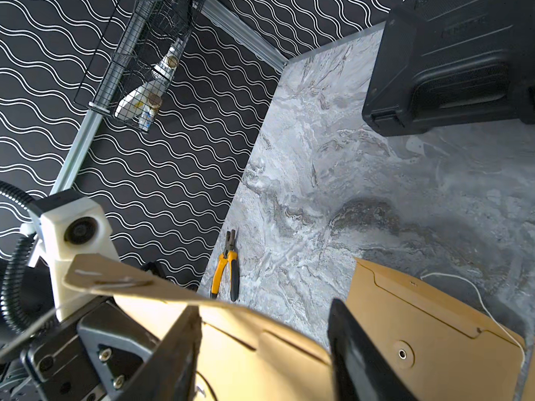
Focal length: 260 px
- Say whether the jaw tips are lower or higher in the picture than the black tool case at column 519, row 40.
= Lower.
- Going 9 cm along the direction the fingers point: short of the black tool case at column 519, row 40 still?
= Yes.
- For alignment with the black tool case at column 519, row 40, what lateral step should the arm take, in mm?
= right 239
